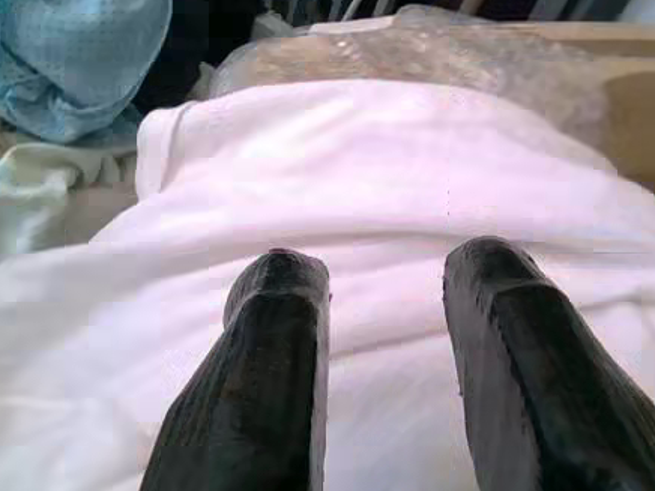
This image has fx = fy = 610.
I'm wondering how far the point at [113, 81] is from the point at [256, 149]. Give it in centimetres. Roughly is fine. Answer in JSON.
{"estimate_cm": 25}

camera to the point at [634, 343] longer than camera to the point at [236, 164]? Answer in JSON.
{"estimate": false}

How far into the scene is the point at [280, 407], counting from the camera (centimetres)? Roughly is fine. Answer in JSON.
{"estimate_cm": 6}

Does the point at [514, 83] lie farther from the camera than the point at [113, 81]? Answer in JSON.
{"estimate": false}

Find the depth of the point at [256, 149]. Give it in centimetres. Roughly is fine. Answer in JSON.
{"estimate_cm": 22}

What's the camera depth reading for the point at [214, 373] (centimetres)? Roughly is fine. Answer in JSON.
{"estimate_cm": 7}

